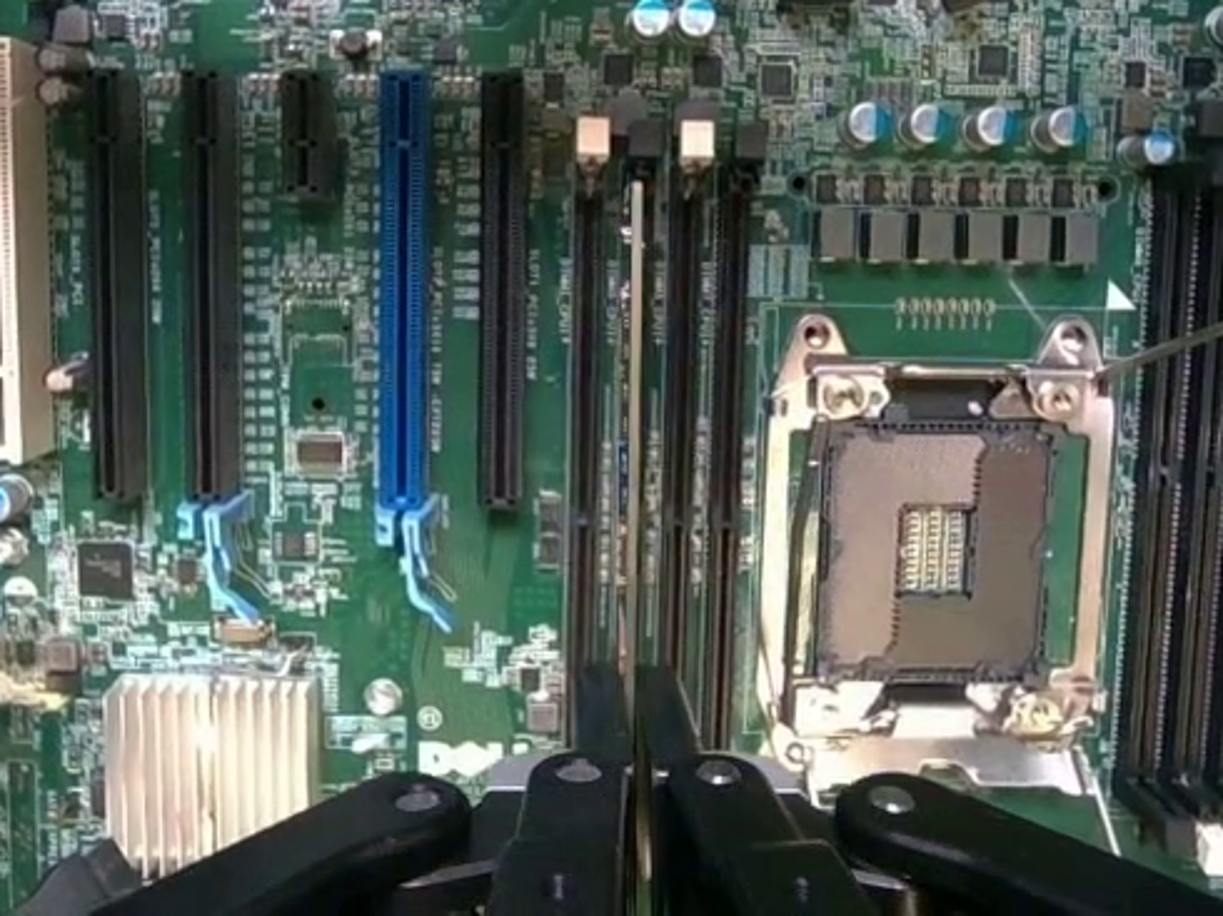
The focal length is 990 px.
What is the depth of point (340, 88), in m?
0.208
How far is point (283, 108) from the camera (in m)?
0.202
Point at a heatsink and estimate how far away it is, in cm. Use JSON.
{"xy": [208, 742], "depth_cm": 21.2}
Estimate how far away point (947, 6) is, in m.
0.205
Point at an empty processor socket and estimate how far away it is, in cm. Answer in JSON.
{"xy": [932, 545], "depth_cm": 21.6}
